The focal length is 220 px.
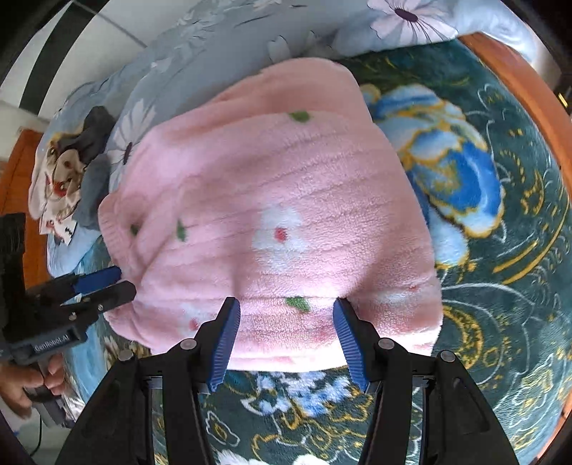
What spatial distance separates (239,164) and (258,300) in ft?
0.256

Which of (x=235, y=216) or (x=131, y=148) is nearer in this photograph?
(x=235, y=216)

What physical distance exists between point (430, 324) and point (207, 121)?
0.187 m

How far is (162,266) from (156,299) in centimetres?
3.2

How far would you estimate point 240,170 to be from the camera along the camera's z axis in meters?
0.116

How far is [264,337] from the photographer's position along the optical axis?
122 millimetres

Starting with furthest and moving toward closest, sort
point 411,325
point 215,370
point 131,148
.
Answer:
point 131,148
point 411,325
point 215,370

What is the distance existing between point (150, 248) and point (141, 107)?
0.349 m

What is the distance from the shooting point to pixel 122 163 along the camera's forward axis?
0.989 feet

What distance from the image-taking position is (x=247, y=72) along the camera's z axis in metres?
0.196

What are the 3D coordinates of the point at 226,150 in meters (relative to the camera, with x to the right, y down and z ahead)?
(-0.034, -0.054, 0.116)

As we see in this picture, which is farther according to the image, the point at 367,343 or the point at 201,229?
the point at 201,229

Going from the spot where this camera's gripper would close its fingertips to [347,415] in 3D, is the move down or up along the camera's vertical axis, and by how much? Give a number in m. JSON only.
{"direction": "down", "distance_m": 0.119}

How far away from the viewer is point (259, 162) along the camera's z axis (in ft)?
0.365

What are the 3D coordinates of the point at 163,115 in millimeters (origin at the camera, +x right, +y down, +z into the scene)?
(-180, -189, 246)

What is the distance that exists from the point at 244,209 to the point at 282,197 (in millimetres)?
23

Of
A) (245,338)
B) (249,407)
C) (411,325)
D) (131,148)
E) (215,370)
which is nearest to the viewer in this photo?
(215,370)

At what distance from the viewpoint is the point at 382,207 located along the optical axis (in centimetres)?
9.8

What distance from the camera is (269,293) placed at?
120mm

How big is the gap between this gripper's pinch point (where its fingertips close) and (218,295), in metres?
0.043

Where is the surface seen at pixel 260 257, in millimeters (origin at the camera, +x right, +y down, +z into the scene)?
(-14, 7, 120)

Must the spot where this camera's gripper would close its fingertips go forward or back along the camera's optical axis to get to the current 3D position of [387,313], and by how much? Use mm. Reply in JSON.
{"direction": "back", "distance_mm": 30}

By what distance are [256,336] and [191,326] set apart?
0.055 metres

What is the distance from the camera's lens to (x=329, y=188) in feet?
0.334

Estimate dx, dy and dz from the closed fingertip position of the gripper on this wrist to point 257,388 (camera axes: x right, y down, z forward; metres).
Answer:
(-0.030, 0.112, 0.061)

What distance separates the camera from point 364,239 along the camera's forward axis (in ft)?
0.331

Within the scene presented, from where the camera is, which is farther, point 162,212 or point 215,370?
point 162,212
